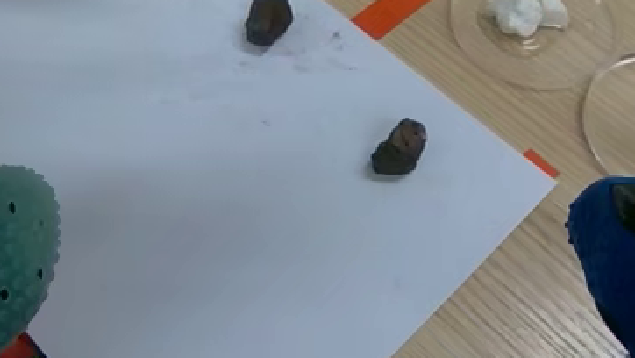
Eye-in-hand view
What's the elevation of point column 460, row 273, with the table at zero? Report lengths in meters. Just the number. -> 0.000
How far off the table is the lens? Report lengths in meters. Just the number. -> 0.284
